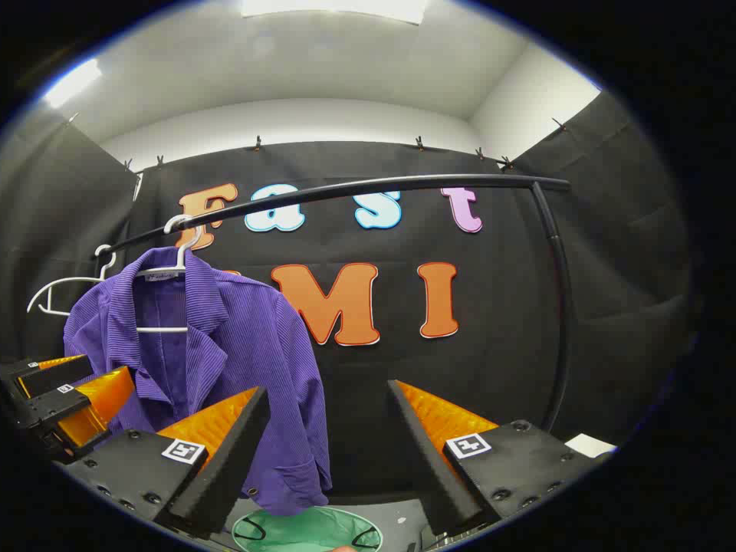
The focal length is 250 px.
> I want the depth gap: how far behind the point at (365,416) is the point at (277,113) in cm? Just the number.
64.1
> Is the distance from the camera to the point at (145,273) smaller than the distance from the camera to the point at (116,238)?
Yes
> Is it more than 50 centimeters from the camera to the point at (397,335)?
Yes
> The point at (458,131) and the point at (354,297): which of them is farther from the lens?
point at (458,131)
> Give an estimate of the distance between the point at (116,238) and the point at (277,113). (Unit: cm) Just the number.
158.8
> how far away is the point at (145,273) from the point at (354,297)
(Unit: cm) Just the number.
69.1
